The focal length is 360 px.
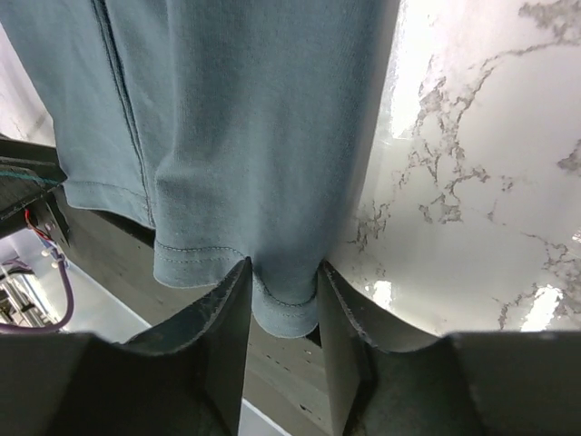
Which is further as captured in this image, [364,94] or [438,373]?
[364,94]

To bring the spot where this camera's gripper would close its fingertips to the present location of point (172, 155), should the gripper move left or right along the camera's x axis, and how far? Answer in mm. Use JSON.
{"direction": "left", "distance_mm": 47}

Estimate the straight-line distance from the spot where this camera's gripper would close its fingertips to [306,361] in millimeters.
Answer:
75

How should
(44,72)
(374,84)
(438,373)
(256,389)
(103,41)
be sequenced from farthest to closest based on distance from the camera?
(256,389) → (44,72) → (103,41) → (374,84) → (438,373)

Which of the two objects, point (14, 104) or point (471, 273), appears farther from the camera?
point (14, 104)

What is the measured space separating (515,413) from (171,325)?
0.071 metres

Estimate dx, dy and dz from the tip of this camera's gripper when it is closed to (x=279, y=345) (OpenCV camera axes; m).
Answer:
(-0.004, 0.053, 0.057)

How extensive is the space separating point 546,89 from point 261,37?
0.249 ft

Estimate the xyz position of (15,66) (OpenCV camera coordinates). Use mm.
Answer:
(-199, -111, 256)

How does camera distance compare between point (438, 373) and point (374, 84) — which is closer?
point (438, 373)

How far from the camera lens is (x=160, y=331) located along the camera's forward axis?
0.253ft

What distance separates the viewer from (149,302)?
31.0cm

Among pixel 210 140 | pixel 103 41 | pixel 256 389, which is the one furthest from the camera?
pixel 256 389

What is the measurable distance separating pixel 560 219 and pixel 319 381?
0.491 ft

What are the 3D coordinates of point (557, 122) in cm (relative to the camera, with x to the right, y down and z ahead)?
(5.9, -2.1, 7.7)

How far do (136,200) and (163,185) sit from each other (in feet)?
0.233

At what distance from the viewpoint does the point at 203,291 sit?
0.752 ft

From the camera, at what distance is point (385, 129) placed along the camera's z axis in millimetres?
104

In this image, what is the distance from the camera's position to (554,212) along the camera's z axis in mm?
86

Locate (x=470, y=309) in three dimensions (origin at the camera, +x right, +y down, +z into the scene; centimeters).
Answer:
(5.9, 3.0, 11.5)

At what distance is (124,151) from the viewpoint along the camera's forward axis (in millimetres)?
198

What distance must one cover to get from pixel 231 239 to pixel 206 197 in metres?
0.022

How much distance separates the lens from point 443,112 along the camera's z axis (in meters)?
0.091

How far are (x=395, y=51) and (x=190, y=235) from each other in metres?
0.116

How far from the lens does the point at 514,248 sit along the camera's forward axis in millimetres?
97

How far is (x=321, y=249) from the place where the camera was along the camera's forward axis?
0.136 m

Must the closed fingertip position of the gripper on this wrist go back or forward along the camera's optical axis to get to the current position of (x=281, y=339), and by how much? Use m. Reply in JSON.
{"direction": "forward", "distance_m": 0.052}
